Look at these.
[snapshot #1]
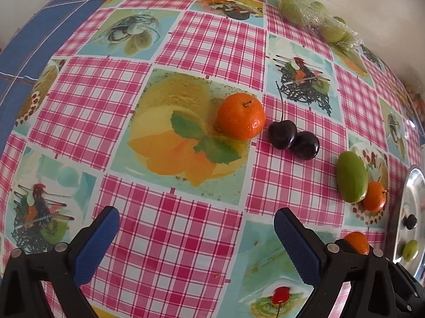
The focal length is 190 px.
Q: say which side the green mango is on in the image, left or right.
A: Right
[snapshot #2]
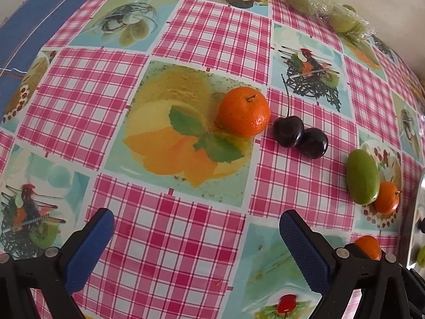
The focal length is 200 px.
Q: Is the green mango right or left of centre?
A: Right
